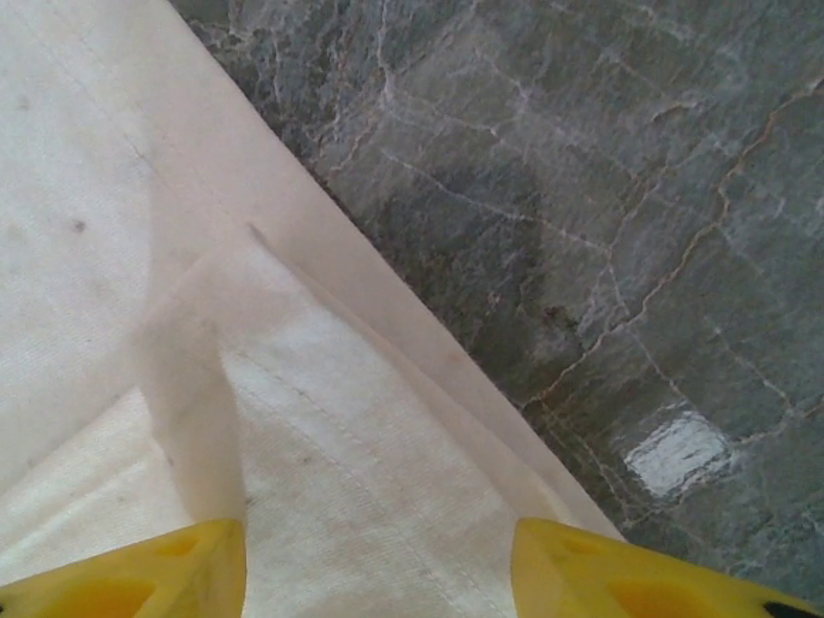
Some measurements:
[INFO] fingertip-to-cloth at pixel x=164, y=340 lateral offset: Left: 41 millimeters
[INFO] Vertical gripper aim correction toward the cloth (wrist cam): Up
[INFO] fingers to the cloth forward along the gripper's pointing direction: 26 millimeters
